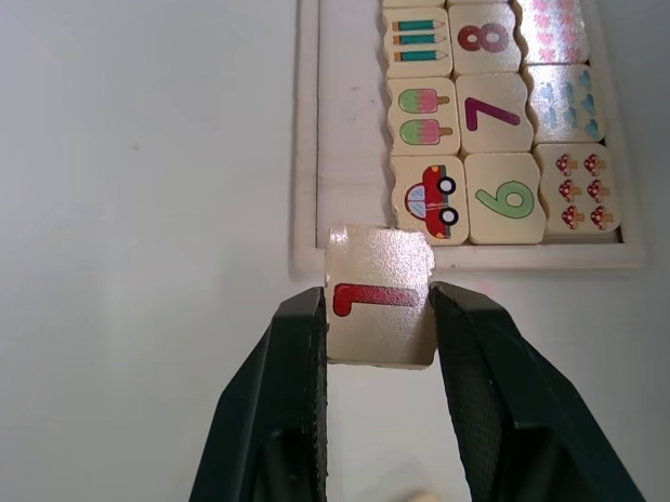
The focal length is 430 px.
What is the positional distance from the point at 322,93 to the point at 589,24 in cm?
12.0

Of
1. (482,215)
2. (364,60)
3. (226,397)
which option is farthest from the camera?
(364,60)

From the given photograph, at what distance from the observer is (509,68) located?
0.570 feet

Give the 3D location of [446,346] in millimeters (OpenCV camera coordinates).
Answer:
(24, 20, 91)

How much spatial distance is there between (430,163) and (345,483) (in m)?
0.117

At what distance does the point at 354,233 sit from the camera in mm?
106

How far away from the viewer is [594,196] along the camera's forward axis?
15.8 centimetres

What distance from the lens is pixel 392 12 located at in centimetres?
18.5

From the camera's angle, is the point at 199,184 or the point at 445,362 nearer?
the point at 445,362

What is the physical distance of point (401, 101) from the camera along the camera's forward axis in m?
0.172

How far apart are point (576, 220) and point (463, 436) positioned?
109mm

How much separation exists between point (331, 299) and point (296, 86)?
0.117m

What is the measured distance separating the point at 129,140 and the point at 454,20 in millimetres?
147

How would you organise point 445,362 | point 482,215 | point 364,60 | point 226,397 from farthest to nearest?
1. point 364,60
2. point 482,215
3. point 445,362
4. point 226,397

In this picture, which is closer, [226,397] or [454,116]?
[226,397]

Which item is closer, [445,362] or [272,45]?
[445,362]

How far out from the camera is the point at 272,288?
6.24 inches

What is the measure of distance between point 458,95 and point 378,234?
9.6 cm

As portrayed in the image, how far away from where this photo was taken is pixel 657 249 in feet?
0.511

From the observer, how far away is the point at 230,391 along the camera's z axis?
68 millimetres

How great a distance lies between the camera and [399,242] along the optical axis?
0.105m

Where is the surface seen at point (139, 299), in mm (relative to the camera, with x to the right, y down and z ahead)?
(-73, 18, 160)

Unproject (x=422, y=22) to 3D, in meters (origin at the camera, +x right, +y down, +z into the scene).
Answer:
(0.038, -0.099, 0.183)
